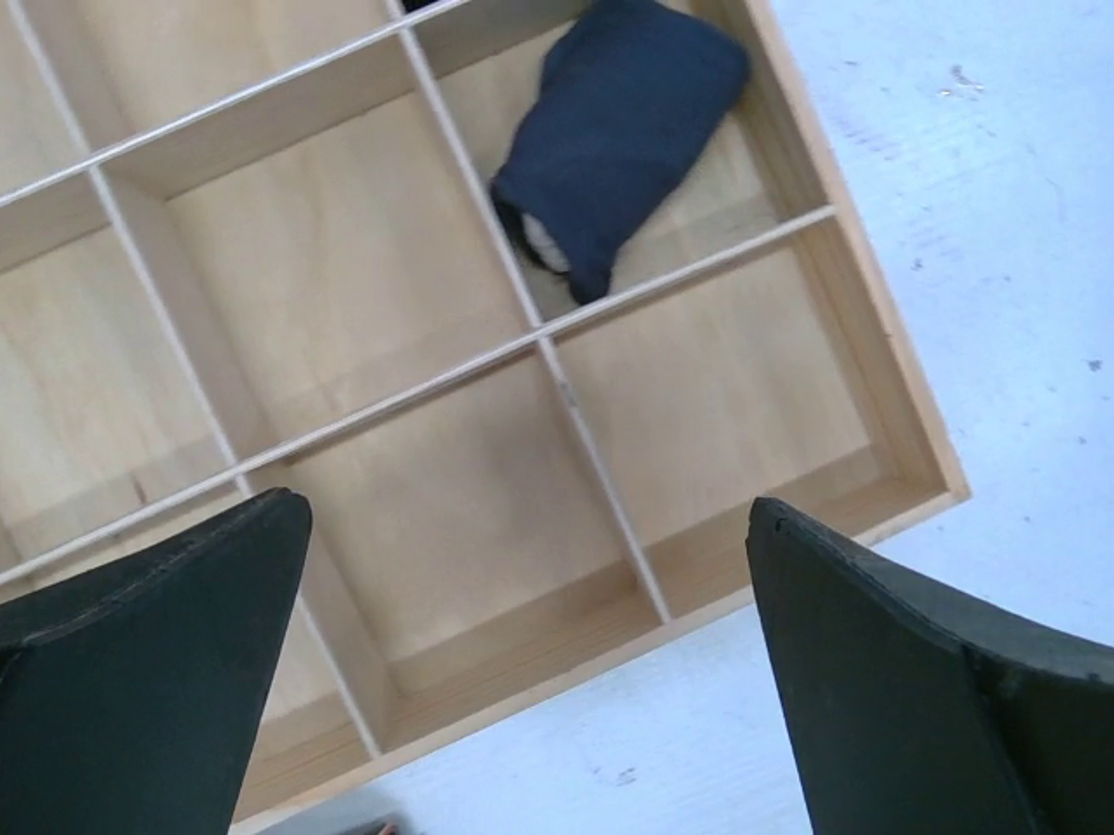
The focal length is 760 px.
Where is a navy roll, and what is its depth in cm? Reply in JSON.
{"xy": [617, 122], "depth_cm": 24.6}
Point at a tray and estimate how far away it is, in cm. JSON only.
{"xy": [881, 374], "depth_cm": 27.3}
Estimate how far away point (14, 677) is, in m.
0.070
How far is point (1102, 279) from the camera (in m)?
0.308
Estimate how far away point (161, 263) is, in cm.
25.8
